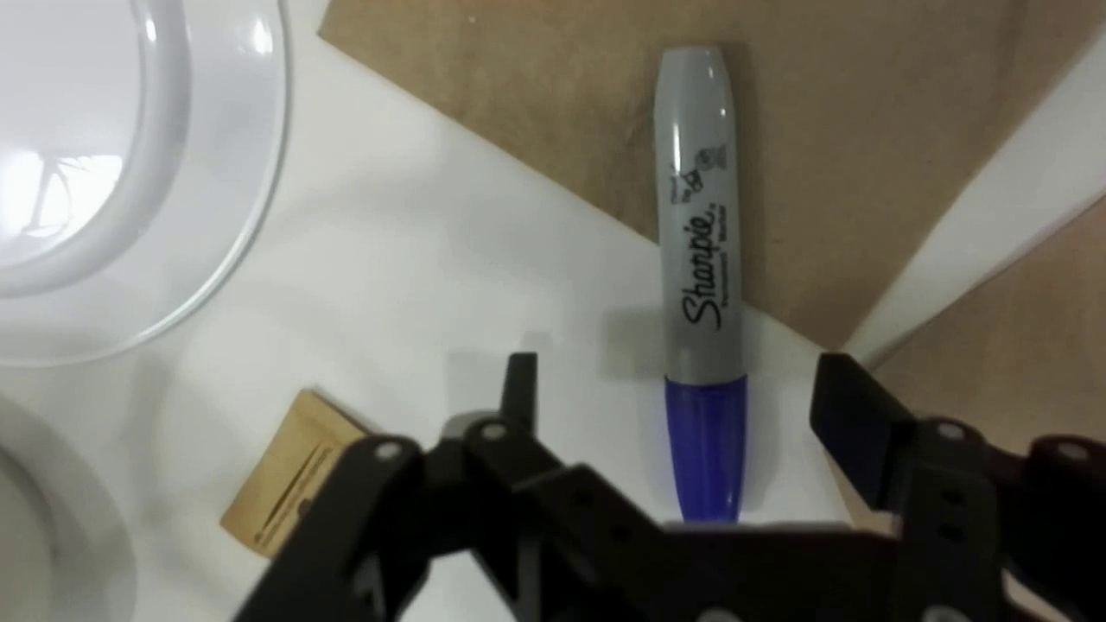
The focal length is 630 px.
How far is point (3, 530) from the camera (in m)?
0.18
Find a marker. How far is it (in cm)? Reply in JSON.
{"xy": [693, 106], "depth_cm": 15.4}
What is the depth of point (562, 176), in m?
0.17
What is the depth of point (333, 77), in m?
0.17
